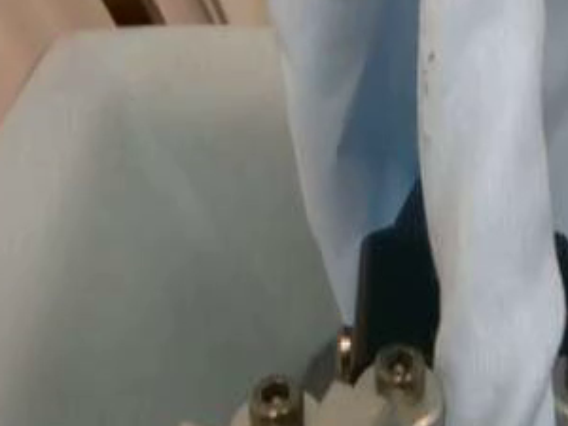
**Quick one: depth of point (88, 125)?**
About 592 millimeters.

**distance from point (88, 125) to point (186, 101)?**
Roughly 87 millimeters.

**Camera distance of point (50, 368)?**
Point (50, 368) sits about 491 millimeters away.

**How far do you reckon point (14, 364) is from point (167, 275)?**
154 millimeters

**Would point (167, 275) be more than 400 millimeters from the camera in this shot? Yes or no?**
yes

